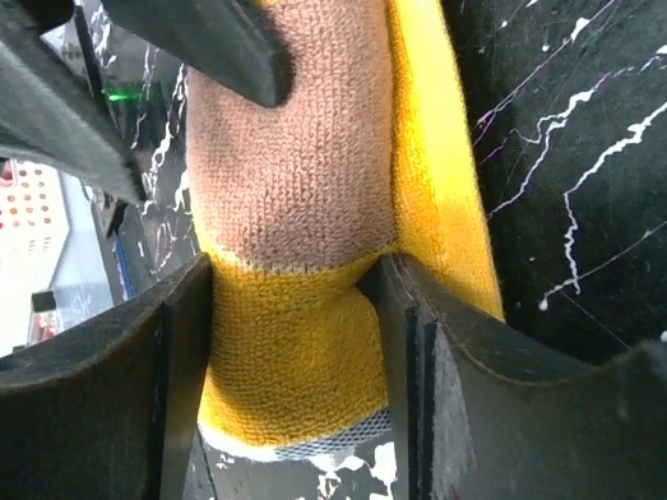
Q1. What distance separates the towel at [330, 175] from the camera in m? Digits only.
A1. 0.126

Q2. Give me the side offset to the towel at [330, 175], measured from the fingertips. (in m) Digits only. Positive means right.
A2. +0.009

